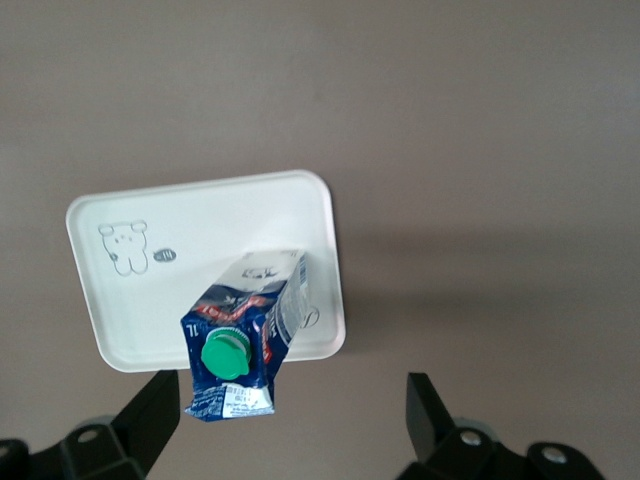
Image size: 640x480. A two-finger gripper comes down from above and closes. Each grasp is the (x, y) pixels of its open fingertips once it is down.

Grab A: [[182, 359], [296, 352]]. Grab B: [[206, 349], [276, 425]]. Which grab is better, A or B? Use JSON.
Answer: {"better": "A", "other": "finger_hits_object"}

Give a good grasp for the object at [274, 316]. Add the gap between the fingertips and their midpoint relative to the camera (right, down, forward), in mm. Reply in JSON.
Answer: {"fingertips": [[180, 346], [294, 350]], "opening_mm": 87, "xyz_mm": [-63, 80, 287]}

